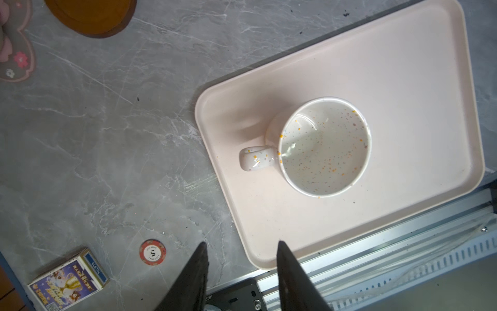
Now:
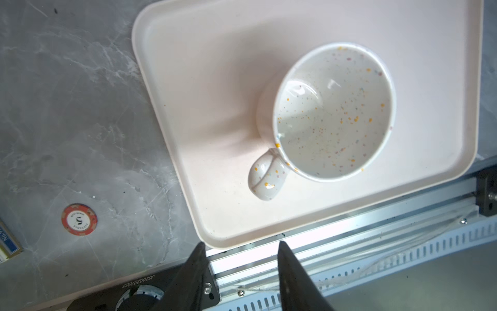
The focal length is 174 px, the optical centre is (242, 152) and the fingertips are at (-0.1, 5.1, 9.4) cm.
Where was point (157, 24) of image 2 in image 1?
[211, 99]
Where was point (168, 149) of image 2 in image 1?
[222, 189]
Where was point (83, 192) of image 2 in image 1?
[156, 229]
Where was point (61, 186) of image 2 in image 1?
[139, 226]
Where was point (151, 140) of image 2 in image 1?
[207, 184]
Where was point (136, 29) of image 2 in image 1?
[197, 105]
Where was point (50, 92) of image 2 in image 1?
[132, 156]
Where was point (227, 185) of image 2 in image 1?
[268, 215]
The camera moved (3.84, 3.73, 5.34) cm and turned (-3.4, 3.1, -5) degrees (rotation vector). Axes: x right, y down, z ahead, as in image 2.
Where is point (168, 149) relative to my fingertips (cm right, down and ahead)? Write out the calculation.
Match in image 1: (222, 189)
Lens distortion: small
With the camera's turn undone = (222, 189) rotated by (3.4, -3.1, 5) degrees = (210, 176)
Shift in x = 210 - 168 = 42 px
Pixels from centre = 210 - 242 = -32 px
Depth = (focal length · move right - pixels from centre · move ahead) / shift = (174 · 3.84 - (-32) · 5.34) / 42 = (668.16 - (-170.88)) / 42 = 839.04 / 42 = 20.0 cm
Right of the camera = (x - centre x) · depth / focal length = (168 - 242) · 20.0 / 174 = -8.5 cm
Down from the camera = (y - centre y) · depth / focal length = (149 - 152) · 20.0 / 174 = -0.3 cm
From the fingertips = (right, down, depth) - fingertips = (-8.5, -0.3, 20.0) - (-0.1, 5.1, 9.4) = (-8.4, -5.4, 10.6) cm
Between the fingers? no
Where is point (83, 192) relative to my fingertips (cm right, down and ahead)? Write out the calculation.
Match in image 1: (156, 229)
Lens distortion: small
With the camera's turn undone = (156, 229) rotated by (3.4, -3.1, 5) degrees = (140, 211)
Shift in x = 140 - 83 = 57 px
Pixels from centre = 140 - 242 = -102 px
Depth = (focal length · move right - pixels from centre · move ahead) / shift = (174 · 3.84 - (-102) · 5.34) / 57 = (668.16 - (-544.68)) / 57 = 1212.84 / 57 = 21.3 cm
Right of the camera ≈ -19.4 cm
Down from the camera ≈ 4.5 cm
From the fingertips = (right, down, depth) - fingertips = (-19.4, 4.5, 21.3) - (-0.1, 5.1, 9.4) = (-19.3, -0.6, 11.9) cm
Between the fingers? no
